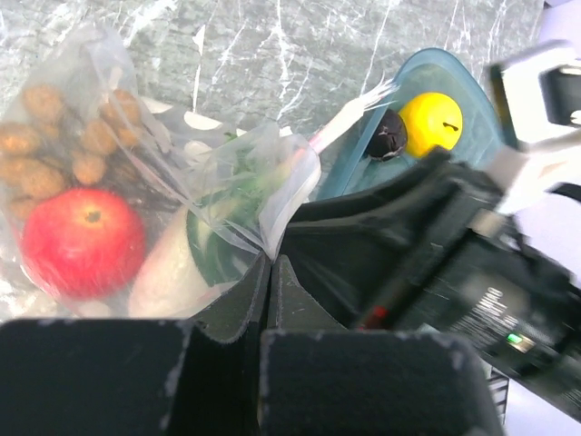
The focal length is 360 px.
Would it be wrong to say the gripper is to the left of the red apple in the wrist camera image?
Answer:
yes
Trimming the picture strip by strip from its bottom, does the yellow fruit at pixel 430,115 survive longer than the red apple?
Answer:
yes
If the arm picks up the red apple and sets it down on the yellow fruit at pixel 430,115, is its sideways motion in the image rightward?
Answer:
yes
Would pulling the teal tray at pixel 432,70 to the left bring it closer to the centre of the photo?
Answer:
yes
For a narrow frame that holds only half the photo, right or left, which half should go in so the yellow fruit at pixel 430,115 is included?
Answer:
right
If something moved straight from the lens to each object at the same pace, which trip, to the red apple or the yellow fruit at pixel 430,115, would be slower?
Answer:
the yellow fruit
